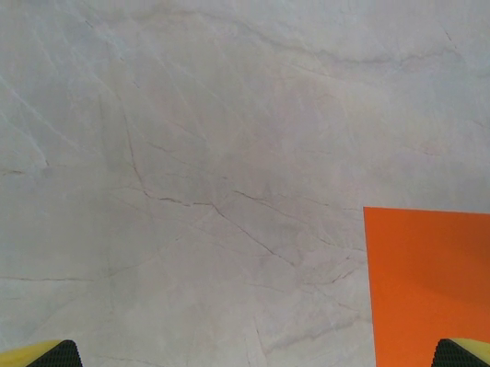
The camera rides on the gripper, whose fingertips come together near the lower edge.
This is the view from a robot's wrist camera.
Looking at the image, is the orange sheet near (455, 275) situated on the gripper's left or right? Right
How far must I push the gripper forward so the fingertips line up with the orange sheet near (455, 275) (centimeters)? Approximately 14.5 cm
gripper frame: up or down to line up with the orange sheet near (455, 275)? Down
